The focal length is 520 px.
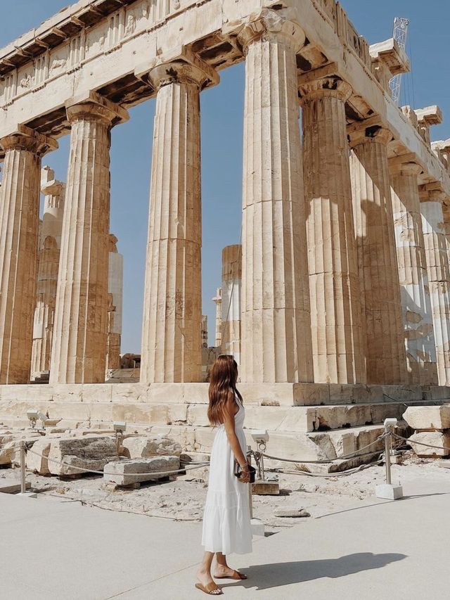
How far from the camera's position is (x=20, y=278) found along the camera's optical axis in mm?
20328

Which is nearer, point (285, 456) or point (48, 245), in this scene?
point (285, 456)

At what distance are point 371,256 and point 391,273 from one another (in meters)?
0.94

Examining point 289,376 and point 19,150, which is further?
point 19,150

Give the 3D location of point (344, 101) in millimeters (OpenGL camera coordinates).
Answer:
(3787, 6301, -16625)

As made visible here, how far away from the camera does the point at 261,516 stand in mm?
6336

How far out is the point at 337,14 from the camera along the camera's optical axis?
16.8 m

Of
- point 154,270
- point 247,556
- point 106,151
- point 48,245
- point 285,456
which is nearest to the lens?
point 247,556

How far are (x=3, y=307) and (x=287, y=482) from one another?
49.3 feet

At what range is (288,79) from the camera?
13.0m

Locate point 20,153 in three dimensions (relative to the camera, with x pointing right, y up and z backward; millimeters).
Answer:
(-8193, 5866, -20984)

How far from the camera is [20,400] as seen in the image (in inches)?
648

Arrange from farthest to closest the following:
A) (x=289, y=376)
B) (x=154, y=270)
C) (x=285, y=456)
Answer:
(x=154, y=270) → (x=289, y=376) → (x=285, y=456)

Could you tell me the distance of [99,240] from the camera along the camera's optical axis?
17734mm

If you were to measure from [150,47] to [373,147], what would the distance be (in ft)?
28.5

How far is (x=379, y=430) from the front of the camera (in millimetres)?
10664

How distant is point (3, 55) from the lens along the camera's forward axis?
827 inches

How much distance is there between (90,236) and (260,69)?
310 inches

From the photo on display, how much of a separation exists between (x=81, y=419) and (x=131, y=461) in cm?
604

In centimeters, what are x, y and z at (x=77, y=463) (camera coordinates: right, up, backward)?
(-253, -282, -899)

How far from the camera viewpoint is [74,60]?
737 inches

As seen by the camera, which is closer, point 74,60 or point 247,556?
point 247,556

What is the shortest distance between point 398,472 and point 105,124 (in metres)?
15.0
